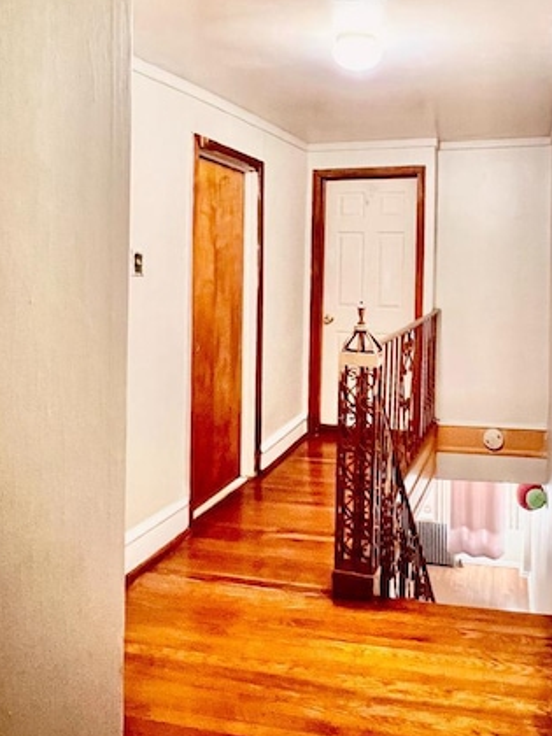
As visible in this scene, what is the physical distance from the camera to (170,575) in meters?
3.30

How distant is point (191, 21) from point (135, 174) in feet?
2.61

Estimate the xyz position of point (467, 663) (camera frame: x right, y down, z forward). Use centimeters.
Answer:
(67, 98, 239)

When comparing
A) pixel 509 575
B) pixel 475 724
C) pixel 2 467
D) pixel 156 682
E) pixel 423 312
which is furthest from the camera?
pixel 509 575

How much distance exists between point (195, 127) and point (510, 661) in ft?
9.37

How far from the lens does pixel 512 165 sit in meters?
4.68

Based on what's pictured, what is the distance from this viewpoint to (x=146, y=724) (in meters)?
2.25

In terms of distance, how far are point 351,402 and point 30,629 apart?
1944mm

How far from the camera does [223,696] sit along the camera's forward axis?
7.72 feet

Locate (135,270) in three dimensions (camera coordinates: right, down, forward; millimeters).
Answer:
(-627, -472, 3198)

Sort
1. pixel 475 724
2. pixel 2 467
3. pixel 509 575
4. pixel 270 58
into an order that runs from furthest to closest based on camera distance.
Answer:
pixel 509 575
pixel 270 58
pixel 475 724
pixel 2 467

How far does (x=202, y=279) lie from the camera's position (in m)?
3.89

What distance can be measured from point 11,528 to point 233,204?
3.20 m

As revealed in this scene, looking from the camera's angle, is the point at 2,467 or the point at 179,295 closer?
the point at 2,467

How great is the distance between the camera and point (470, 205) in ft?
16.0

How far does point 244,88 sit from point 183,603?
8.31ft

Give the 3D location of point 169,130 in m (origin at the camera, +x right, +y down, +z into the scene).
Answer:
(-0.52, -1.20, 3.32)

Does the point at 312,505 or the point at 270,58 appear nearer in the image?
the point at 270,58

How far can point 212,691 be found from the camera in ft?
7.83

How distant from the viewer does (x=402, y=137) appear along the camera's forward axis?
4.78 meters

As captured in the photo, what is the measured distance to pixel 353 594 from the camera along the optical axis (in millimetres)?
2915

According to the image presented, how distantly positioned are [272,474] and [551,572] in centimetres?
191

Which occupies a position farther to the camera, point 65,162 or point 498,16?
point 498,16
